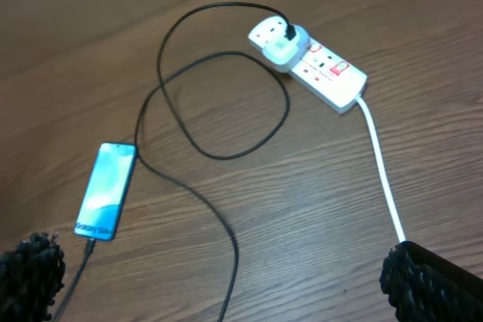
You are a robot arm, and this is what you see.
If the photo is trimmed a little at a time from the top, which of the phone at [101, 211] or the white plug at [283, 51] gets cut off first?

The white plug

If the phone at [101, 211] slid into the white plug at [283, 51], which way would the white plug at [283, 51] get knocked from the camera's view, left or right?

Right

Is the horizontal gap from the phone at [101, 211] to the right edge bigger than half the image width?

Yes

